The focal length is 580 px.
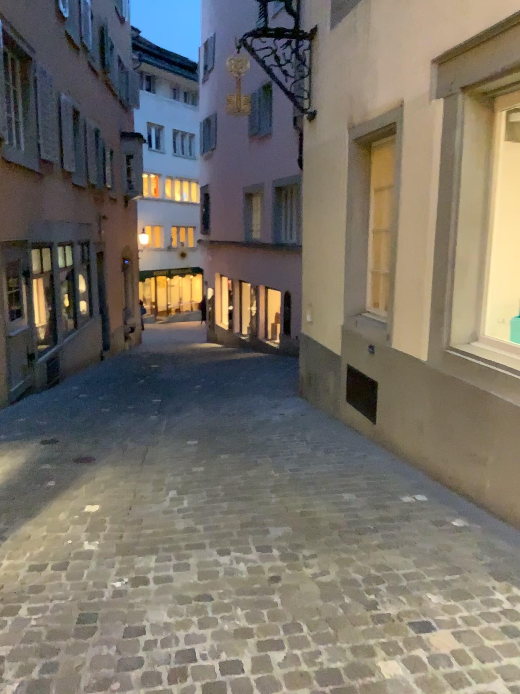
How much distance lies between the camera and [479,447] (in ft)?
11.7

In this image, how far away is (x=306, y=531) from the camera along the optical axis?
10.6 ft

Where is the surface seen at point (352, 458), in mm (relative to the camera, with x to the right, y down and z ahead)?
(754, 960, 4672)

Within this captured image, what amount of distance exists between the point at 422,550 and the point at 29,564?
1.96 meters

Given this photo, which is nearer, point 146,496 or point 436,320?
point 146,496

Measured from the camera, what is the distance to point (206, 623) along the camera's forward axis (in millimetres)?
2332

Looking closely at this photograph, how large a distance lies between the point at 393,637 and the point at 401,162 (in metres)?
3.49

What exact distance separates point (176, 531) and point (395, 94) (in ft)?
12.0

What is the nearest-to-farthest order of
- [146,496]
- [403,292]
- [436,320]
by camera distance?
[146,496] → [436,320] → [403,292]

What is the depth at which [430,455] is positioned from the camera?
4156 mm

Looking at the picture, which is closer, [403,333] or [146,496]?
[146,496]

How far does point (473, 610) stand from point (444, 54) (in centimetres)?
327

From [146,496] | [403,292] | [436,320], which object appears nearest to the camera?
[146,496]

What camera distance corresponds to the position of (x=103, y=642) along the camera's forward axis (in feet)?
7.29

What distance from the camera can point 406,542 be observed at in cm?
304

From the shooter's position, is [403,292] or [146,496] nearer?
[146,496]

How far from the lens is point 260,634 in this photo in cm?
225

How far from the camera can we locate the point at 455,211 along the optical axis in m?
3.91

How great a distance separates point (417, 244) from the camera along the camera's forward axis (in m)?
4.32

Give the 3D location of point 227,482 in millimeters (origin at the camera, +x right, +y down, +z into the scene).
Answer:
(-224, 1022, 4125)

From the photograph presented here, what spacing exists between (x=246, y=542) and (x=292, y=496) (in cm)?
77

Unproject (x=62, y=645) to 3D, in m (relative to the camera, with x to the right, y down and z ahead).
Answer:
(-0.75, 1.17, 2.21)

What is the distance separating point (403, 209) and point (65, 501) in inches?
128
